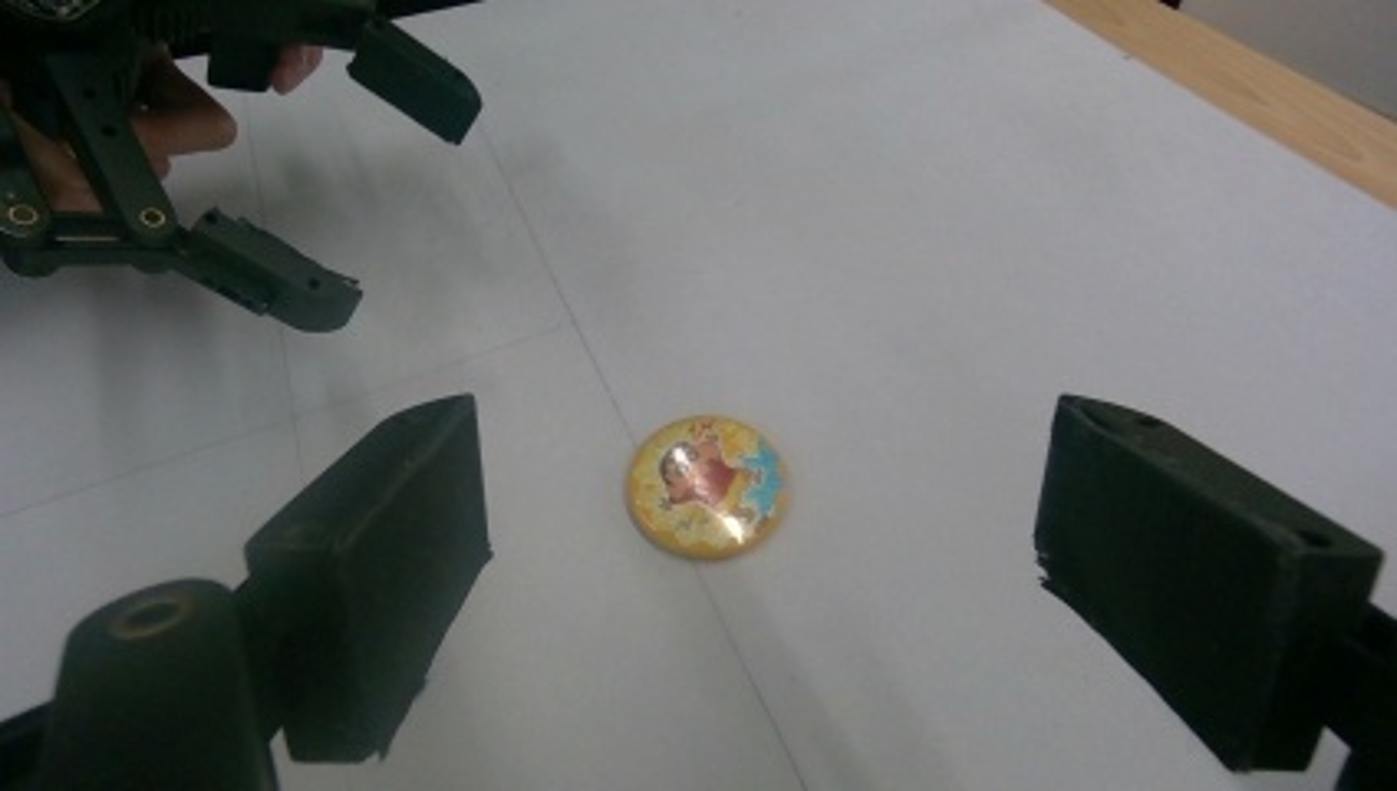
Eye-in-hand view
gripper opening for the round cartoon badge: 4 cm
